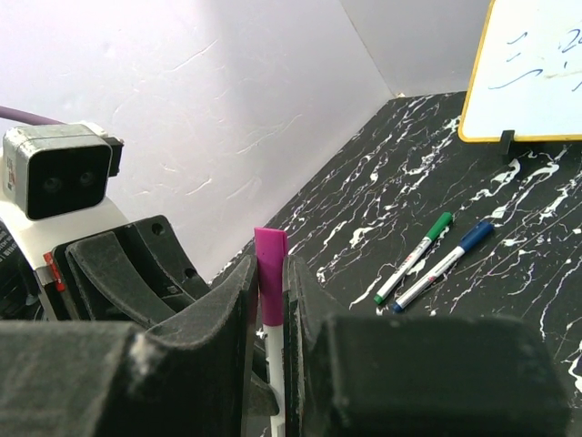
**Question:** More than 29 cm between the camera and the surface at <67, 78>?
**Answer:** yes

**Question:** More than 30 cm between the camera and the surface at <301, 18>?
**Answer:** yes

**Question:** More than 100 cm between the camera and the surface at <434, 83>?
**Answer:** no

**Question:** More than 30 cm between the camera and the surface at <506, 228>?
**Answer:** yes

**Question:** More than 10 cm between the camera and the surface at <0, 206>?
**Answer:** yes

**Question:** More than 200 cm between the camera and the surface at <255, 219>?
**Answer:** no

**Question:** At what distance from the camera does the surface at <244, 278> appear?
**Answer:** roughly 11 cm

